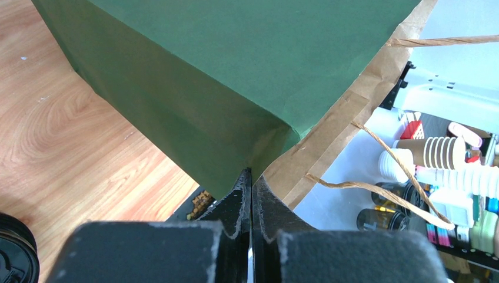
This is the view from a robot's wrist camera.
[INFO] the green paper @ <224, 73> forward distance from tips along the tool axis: 1.4 centimeters
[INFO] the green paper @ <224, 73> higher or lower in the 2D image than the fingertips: higher
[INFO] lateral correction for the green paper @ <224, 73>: 1.2 centimeters left
